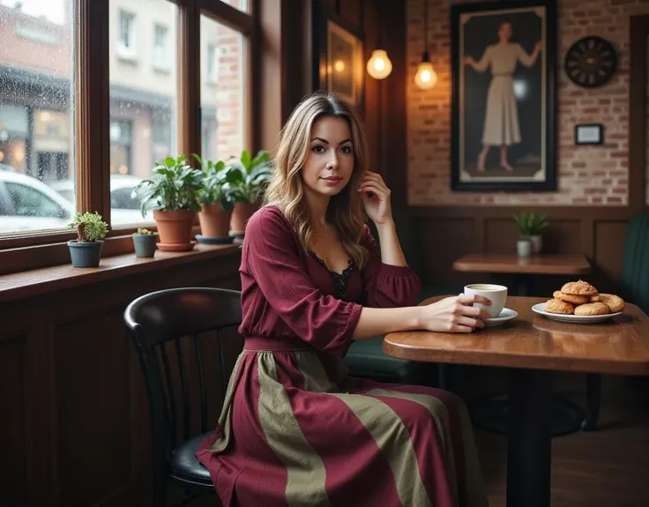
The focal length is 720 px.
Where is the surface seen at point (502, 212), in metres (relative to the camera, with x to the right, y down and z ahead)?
(1.37, -0.31, 5.58)

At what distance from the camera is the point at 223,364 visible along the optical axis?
2.28m

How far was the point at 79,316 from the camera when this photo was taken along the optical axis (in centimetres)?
221

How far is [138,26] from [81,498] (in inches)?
72.4

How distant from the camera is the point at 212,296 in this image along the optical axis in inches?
87.6

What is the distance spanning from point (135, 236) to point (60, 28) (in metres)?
0.76

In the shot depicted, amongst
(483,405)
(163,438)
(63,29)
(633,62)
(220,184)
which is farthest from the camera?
(633,62)

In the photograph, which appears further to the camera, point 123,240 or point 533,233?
point 533,233

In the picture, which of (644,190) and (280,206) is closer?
(280,206)

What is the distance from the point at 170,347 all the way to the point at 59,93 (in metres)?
1.03

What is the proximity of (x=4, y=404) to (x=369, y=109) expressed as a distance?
395 cm

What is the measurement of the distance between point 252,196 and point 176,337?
143 centimetres

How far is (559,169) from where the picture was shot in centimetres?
543

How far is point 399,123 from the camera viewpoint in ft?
18.9

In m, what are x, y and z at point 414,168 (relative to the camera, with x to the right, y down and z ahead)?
(0.72, -0.68, 5.78)

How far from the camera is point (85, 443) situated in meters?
2.29

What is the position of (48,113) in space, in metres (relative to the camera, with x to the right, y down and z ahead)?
(-0.93, -0.47, 2.42)

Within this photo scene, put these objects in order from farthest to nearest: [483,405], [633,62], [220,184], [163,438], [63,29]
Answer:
[633,62] → [483,405] → [220,184] → [63,29] → [163,438]

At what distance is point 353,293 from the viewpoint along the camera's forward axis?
214 centimetres

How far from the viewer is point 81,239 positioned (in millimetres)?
2305

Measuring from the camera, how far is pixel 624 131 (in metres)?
5.25

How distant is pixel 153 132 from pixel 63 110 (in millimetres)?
644

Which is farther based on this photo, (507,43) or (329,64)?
(507,43)
